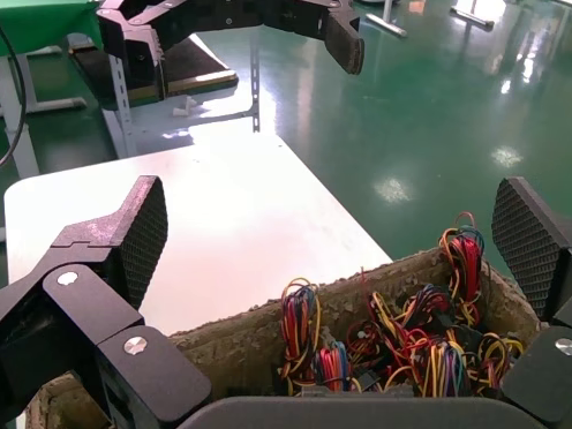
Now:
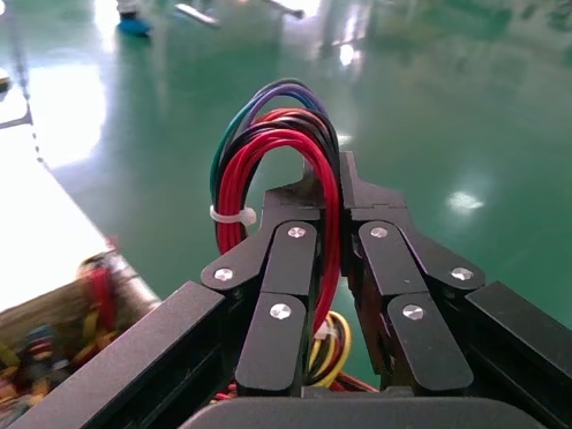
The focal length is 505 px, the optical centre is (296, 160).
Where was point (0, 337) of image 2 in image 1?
[381, 287]
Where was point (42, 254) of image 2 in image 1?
[304, 230]
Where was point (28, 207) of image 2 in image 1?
[285, 187]
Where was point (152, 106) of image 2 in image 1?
[344, 110]
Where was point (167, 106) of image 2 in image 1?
[358, 111]
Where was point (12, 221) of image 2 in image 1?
[274, 199]
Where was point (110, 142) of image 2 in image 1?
[306, 140]
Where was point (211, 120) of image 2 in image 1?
[401, 127]
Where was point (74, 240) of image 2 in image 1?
[329, 222]
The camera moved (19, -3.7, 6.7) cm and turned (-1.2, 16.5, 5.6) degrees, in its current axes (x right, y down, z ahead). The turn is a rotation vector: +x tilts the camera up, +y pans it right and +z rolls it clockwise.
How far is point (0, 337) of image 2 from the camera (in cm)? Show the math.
Same point in image 1: (381, 287)
Lens distortion: small
Corrected for the turn = (381, 287) rotated by (1.2, -16.5, -5.6) degrees = (246, 273)
Disparity in x = 246 − 0 = 246 px
Pixels from centre = 246 − 296 = -50 px
Depth = (focal length × move right − pixels from centre × move ahead) / disparity = (505 × 19 − (-50) × 6.7) / 246 = (9595 − (-335)) / 246 = 9930 / 246 = 40.4 cm
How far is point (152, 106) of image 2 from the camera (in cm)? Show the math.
Same point in image 1: (344, 110)
Lens distortion: small
Corrected for the turn = (344, 110) rotated by (1.2, -16.5, -5.6) degrees = (192, 101)
Disparity in x = 192 − 152 = 40 px
Pixels from centre = 192 − 296 = -104 px
Depth = (focal length × move right − pixels from centre × move ahead) / disparity = (505 × 19 − (-104) × 6.7) / 40 = (9595 − (-696.8)) / 40 = 10291.8 / 40 = 257.3 cm
